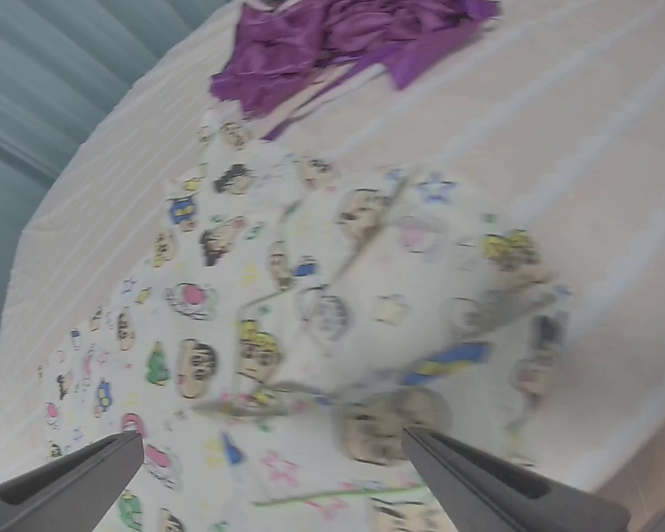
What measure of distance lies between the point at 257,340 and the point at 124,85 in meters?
1.543

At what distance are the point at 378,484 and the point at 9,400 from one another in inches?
33.55

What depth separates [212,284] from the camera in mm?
255

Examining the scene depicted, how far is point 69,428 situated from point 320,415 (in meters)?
0.392

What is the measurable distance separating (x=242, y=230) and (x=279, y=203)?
4.7 centimetres

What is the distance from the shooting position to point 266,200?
25.7 cm

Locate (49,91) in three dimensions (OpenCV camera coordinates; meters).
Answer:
(-1.238, -0.879, 0.799)

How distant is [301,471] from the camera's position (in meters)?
0.138

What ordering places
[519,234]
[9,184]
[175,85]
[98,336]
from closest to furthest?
[519,234]
[98,336]
[175,85]
[9,184]

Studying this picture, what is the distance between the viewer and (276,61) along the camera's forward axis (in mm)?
318

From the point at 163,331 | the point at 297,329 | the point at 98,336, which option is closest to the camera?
the point at 297,329

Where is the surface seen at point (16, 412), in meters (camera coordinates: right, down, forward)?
(-0.670, 0.314, 0.322)

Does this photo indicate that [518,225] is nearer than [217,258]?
Yes

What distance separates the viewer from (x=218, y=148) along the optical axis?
0.992 feet

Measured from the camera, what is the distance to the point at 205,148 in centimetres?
30.6

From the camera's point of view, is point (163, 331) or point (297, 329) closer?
point (297, 329)

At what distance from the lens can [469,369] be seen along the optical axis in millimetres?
144

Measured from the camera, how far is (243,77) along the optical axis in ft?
1.140

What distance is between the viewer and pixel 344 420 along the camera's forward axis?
12.9 centimetres

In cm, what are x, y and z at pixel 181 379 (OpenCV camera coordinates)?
(-12.9, 9.9, 21.3)

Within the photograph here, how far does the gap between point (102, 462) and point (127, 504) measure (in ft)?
0.832

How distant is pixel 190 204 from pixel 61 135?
4.804 ft

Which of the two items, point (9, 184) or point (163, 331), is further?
point (9, 184)
